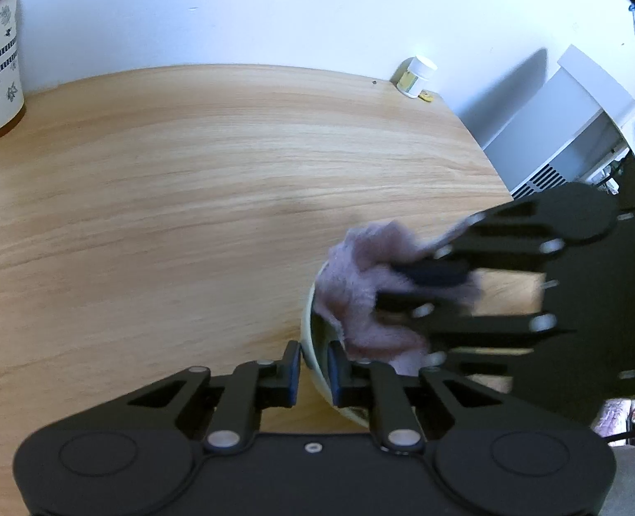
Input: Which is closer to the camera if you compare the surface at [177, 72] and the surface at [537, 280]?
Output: the surface at [177, 72]
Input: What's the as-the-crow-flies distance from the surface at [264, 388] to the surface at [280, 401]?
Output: approximately 0.8 cm
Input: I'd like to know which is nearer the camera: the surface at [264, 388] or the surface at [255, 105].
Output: the surface at [264, 388]
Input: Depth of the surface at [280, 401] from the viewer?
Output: approximately 9.5 cm
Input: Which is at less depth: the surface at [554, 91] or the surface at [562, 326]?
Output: the surface at [562, 326]
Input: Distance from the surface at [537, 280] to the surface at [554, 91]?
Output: approximately 39.1 cm
